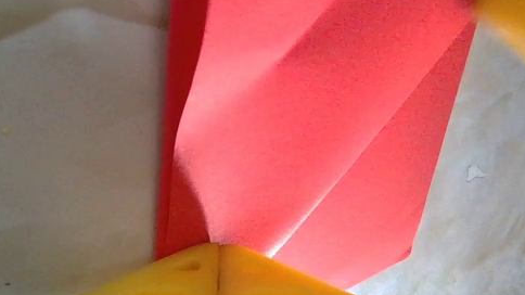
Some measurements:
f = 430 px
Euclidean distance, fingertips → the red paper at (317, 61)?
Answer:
about 0.049 meters
